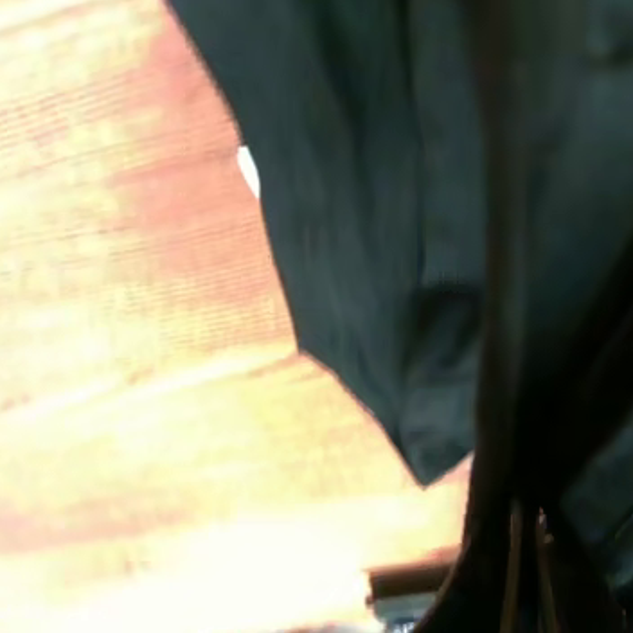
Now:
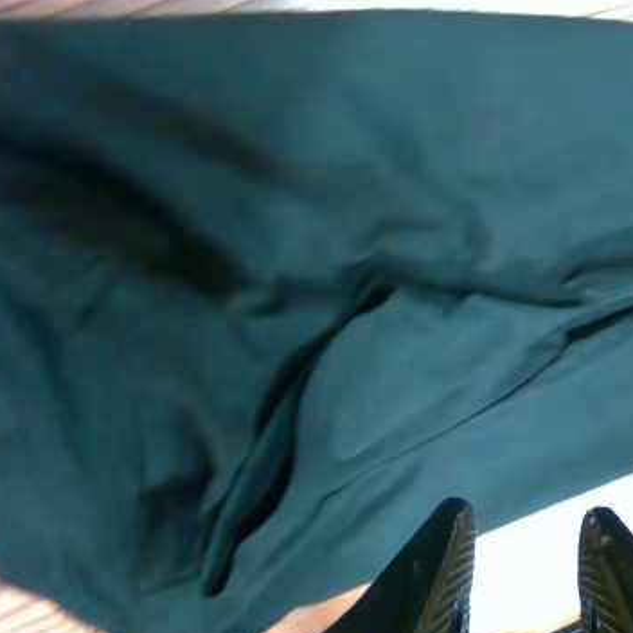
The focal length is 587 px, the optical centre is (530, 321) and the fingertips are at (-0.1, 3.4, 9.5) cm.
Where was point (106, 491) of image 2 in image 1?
[387, 281]
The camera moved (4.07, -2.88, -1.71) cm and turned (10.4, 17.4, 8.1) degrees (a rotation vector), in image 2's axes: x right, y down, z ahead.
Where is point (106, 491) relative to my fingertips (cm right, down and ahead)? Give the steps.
In image 1: (387, 281)
Lens distortion: too large to triangulate
Estimated depth ≈ 23.1 cm
Right of the camera ≈ -16.9 cm
Down from the camera ≈ 6.8 cm
From the fingertips = (right, down, depth) - fingertips = (-16.9, 6.8, 23.1) - (-0.1, 3.4, 9.5) = (-16.8, 3.4, 13.6) cm
Between the fingers? no
